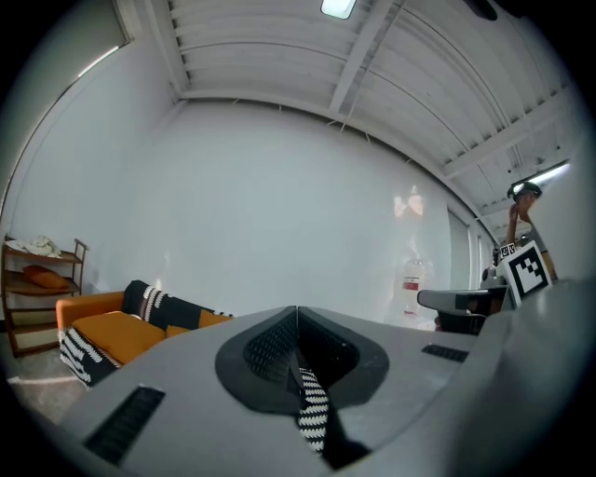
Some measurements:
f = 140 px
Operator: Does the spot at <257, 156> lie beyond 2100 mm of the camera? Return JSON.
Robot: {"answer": false}
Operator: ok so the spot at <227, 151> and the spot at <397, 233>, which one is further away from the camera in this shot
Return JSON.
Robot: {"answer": "spot at <397, 233>"}
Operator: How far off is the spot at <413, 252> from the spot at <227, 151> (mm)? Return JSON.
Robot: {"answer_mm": 2196}
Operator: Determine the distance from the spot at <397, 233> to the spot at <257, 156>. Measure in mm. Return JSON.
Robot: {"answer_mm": 1598}
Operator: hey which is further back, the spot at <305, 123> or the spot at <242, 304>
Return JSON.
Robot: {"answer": "spot at <305, 123>"}
